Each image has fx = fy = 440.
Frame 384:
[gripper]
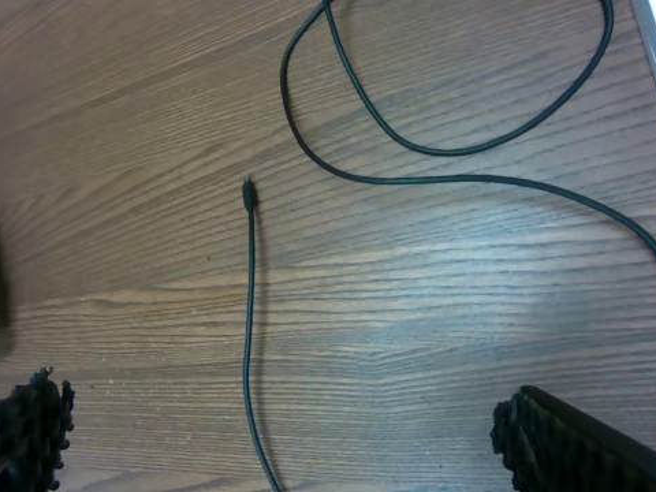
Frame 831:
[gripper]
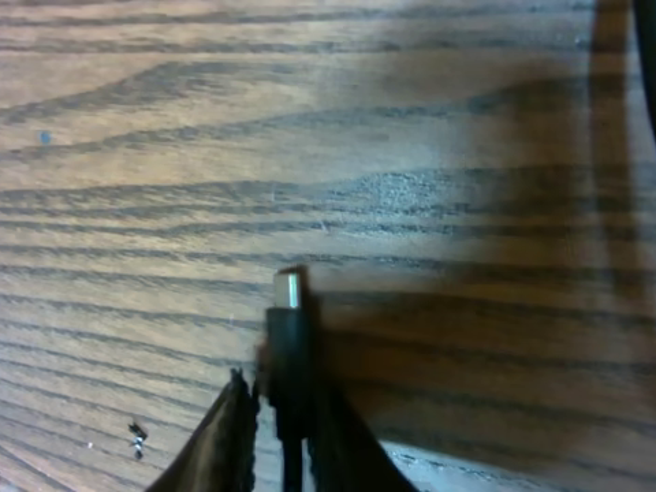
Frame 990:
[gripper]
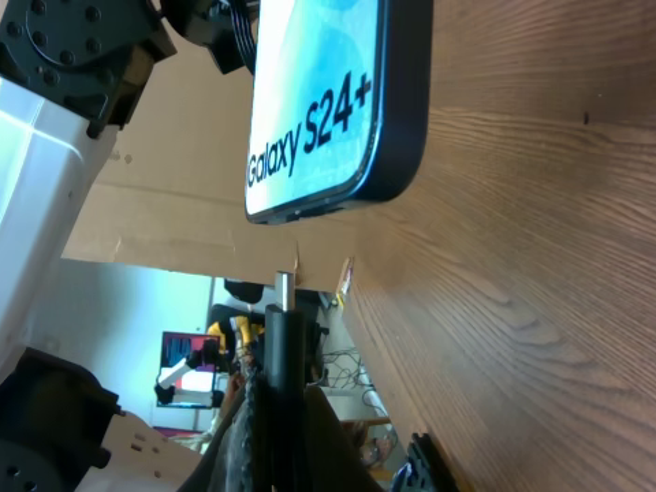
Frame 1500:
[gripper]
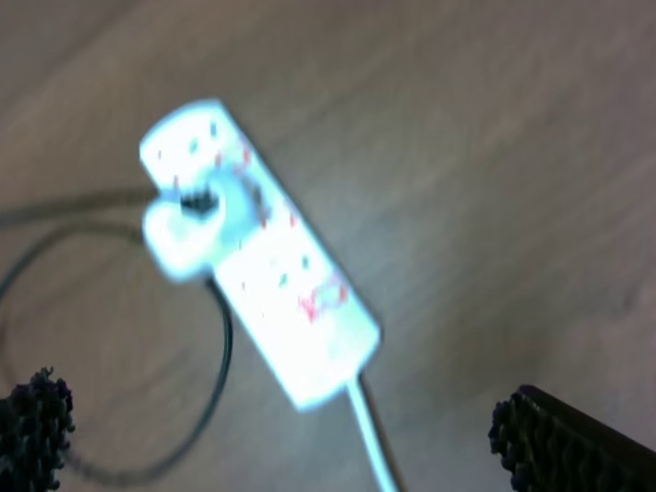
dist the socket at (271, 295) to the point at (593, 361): 19.0 cm.
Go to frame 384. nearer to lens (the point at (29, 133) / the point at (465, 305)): The point at (465, 305).
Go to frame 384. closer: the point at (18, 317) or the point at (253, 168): The point at (253, 168).
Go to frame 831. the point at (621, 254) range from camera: 7.6 cm.
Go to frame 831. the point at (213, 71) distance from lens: 8.9 cm.
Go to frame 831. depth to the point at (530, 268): 8.0 cm.
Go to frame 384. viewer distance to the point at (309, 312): 34.6 cm.
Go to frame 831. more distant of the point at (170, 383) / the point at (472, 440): The point at (170, 383).
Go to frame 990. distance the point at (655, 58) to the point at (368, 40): 34.2 cm.
